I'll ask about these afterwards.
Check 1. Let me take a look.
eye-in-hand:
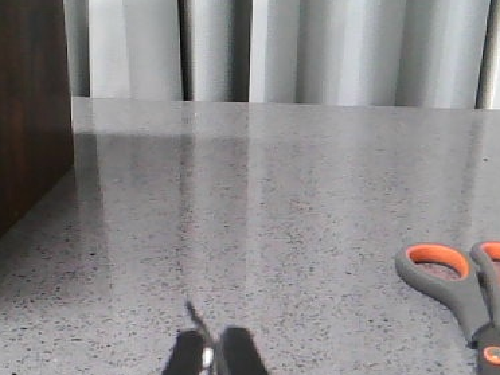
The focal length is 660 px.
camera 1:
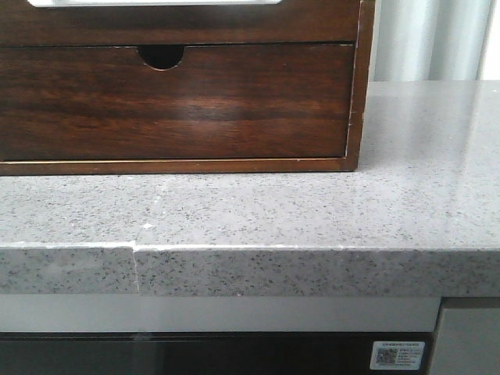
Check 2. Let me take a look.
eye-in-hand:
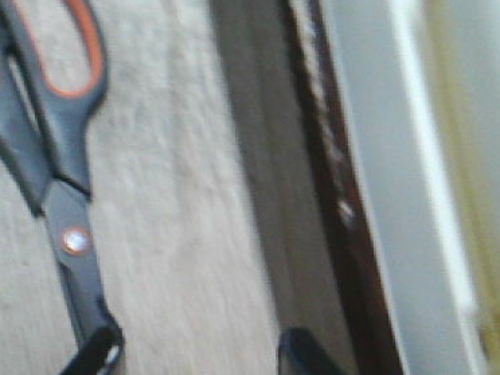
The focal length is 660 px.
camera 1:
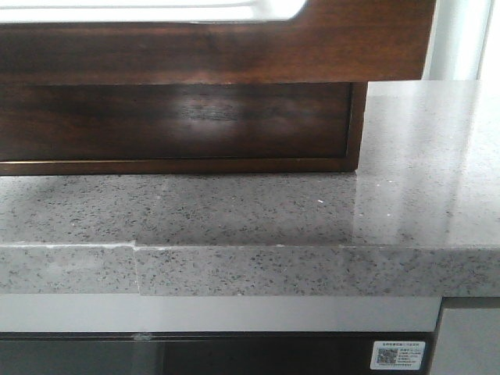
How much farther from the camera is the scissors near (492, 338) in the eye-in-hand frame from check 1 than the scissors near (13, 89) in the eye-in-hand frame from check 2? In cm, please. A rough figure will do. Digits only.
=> 7
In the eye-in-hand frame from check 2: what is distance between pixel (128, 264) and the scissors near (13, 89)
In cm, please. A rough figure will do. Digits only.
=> 7
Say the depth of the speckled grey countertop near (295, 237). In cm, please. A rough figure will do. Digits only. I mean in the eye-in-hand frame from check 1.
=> 41
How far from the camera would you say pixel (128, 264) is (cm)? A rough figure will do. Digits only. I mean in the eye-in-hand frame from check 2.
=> 24
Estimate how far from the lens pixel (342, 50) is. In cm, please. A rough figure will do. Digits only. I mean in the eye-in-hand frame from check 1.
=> 75
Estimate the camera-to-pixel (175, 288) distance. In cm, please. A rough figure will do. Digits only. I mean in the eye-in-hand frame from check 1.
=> 35
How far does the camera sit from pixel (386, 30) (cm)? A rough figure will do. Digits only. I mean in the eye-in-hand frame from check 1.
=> 73
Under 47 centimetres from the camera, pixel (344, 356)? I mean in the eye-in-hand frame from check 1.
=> Yep.
